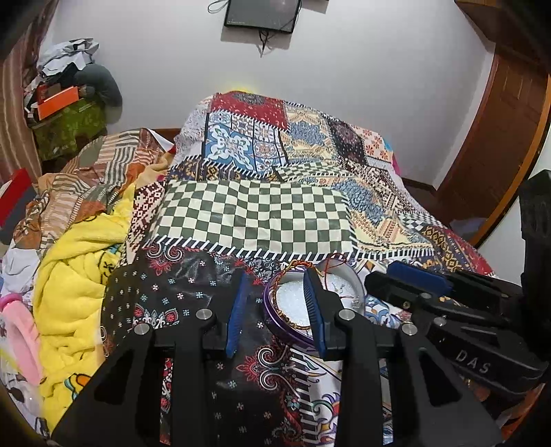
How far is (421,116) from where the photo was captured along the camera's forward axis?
4.319 ft

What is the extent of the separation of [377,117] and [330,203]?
4.889ft

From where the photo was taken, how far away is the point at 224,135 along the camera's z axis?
17.97 inches

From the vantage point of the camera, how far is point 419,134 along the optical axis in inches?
57.00

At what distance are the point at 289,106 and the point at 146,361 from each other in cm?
76.2

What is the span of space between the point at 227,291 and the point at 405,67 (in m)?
1.77

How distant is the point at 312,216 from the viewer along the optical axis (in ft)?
0.86

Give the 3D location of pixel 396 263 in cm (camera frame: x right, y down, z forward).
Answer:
(9.7, 3.4, 14.9)

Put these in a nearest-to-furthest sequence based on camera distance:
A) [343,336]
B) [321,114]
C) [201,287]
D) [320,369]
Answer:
1. [343,336]
2. [320,369]
3. [201,287]
4. [321,114]

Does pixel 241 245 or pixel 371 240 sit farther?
pixel 371 240

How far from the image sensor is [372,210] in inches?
12.56

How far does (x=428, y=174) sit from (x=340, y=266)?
2281mm

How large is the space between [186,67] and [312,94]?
0.84 m

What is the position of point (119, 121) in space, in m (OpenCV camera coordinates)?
(-1.150, -0.729, 1.099)

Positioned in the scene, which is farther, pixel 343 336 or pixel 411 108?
pixel 411 108

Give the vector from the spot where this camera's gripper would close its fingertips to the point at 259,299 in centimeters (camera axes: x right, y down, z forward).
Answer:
(-1.7, 4.3, 7.1)

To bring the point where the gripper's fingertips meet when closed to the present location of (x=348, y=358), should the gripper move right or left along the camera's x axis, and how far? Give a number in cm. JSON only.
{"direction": "right", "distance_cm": 2.4}

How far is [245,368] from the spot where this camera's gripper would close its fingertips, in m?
0.09

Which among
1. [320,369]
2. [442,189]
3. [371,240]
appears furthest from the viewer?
[442,189]

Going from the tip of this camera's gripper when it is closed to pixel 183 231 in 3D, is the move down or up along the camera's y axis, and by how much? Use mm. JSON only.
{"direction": "up", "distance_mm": 23}

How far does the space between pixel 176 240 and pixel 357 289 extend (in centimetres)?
19.9

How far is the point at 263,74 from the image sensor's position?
1.09 metres

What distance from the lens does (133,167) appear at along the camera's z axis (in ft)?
2.04

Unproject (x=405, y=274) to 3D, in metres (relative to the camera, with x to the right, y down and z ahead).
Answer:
(0.100, 0.041, 0.139)

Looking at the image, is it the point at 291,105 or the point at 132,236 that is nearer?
the point at 132,236

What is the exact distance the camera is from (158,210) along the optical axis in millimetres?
241

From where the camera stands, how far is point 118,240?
26.8 centimetres
